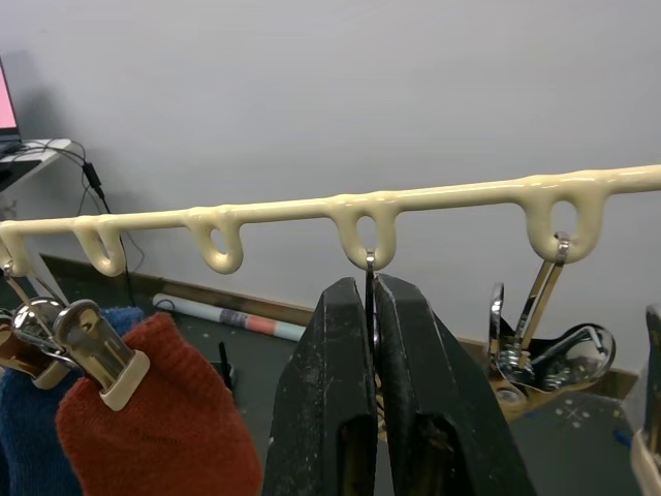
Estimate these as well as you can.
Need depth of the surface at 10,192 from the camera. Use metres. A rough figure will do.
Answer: Roughly 0.87 metres.
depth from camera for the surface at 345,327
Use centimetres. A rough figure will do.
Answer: Roughly 8 centimetres.
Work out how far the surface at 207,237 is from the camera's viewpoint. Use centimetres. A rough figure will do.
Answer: Roughly 12 centimetres.
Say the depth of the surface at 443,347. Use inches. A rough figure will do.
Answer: Roughly 3 inches.
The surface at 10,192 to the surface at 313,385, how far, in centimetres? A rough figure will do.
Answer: Roughly 108 centimetres.
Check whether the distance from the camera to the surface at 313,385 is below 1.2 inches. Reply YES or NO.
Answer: NO.
